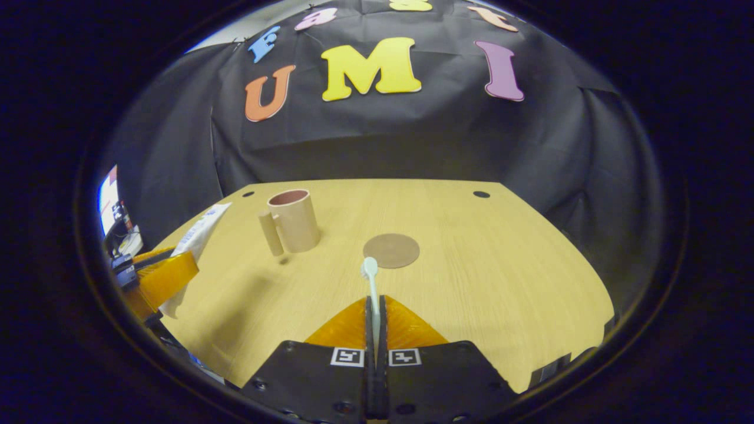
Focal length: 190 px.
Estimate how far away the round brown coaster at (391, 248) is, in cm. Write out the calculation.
Physical span ≈ 9.1 cm
Edge pixels: (363, 251), (419, 251)
Span in pixels = 419 - 363 = 56 px
Distance = focal length * physical span / span in pixels = 190 * 9.1 / 56 = 30.9 cm
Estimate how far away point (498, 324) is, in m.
0.150
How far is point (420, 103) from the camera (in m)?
0.502
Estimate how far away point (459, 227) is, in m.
0.352
